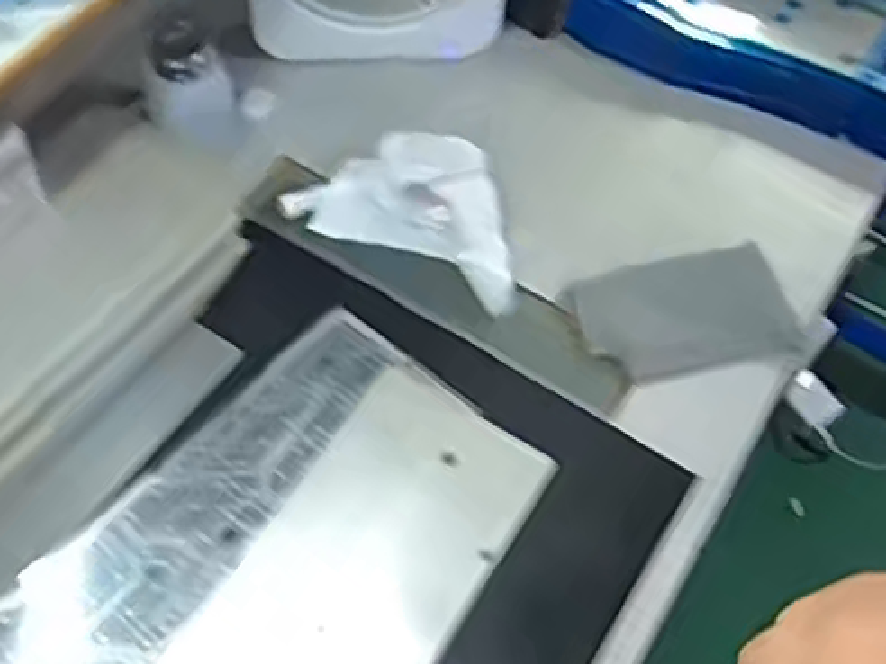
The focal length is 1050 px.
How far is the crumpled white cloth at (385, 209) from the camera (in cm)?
72.4
